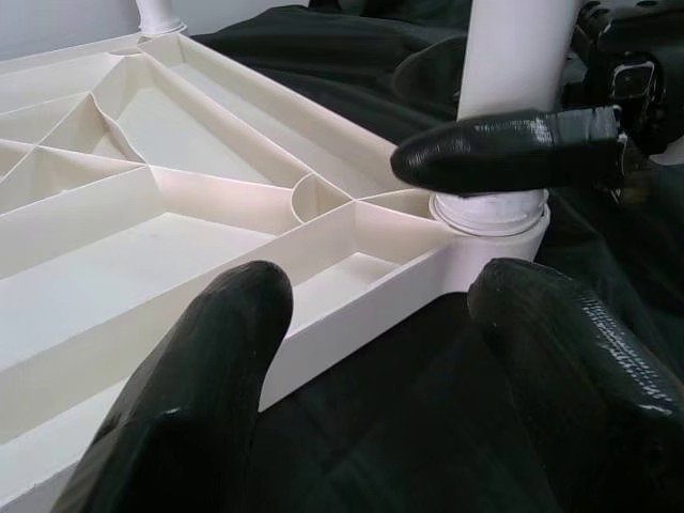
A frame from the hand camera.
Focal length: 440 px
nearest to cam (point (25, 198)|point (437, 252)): Point (437, 252)
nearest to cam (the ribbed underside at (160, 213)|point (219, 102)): The ribbed underside at (160, 213)
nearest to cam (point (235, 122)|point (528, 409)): Point (528, 409)
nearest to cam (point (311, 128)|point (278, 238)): Point (278, 238)
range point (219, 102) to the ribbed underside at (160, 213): 10.5cm
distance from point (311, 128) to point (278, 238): 8.6cm
